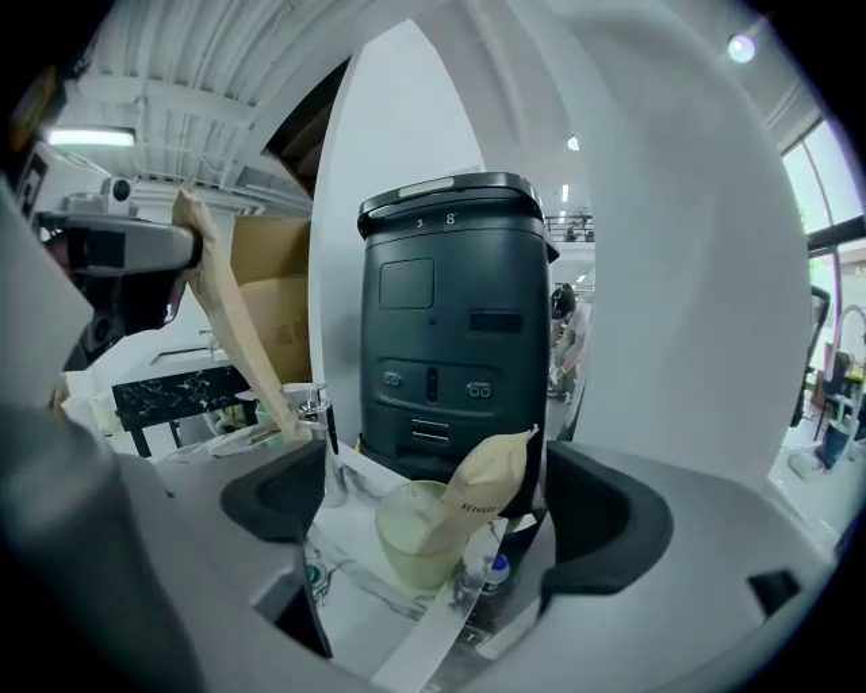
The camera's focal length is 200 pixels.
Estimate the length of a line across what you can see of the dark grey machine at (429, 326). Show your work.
Real span ≈ 50.5 cm
Edges: (361, 326), (550, 326)
Span in pixels = 550 − 361 = 189 px
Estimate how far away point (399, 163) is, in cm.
89.0
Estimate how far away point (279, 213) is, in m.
2.312
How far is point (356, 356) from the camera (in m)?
0.825
